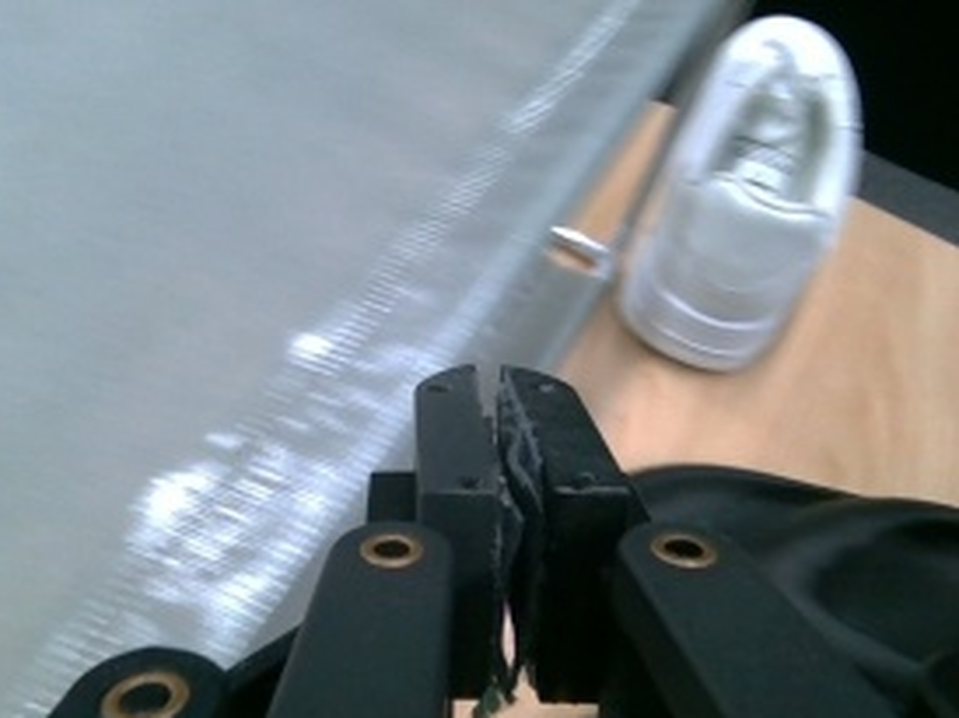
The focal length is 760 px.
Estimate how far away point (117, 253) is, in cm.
16.8
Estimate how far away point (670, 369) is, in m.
0.405
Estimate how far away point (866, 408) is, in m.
0.404
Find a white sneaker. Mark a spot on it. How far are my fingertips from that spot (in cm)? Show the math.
Where the fingertips would meet: at (481, 433), depth ~ 11.2 cm
White sneaker: at (771, 218), depth ~ 32.6 cm
Forward = object depth - fingertip depth = 32.6 - 11.2 = 21.4 cm
Right of the fingertips ~ 14.5 cm
Down from the fingertips ~ -8.9 cm
Straight-line distance = sqrt(forward**2 + right**2 + down**2) = sqrt(21.4**2 + 14.5**2 + (-8.9)**2) = 27.3 cm
